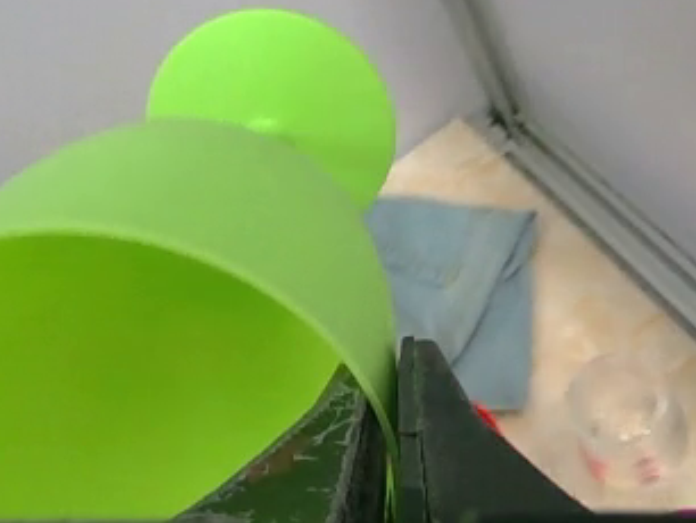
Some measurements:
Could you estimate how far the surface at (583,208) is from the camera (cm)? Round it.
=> The depth is 81 centimetres.
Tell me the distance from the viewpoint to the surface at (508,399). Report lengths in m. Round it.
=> I'd estimate 0.71 metres.
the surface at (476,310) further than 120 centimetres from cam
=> no
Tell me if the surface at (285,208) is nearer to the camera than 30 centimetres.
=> yes
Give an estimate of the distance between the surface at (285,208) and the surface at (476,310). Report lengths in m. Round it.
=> It's about 0.64 metres.
